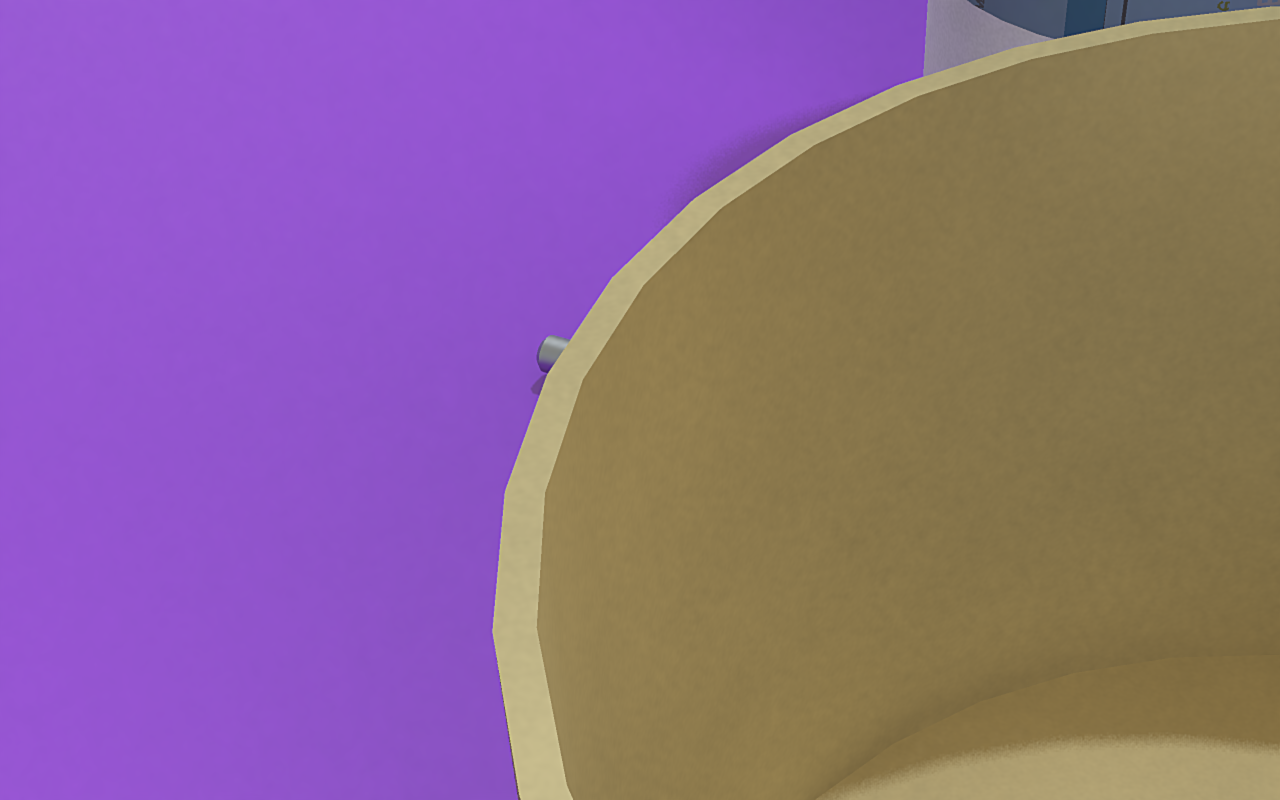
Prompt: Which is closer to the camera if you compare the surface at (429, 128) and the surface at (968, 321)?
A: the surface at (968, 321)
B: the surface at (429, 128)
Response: A

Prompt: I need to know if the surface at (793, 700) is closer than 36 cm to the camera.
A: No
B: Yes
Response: B

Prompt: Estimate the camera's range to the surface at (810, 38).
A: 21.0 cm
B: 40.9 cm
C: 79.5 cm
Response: B

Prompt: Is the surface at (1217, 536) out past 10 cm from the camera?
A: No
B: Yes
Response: B

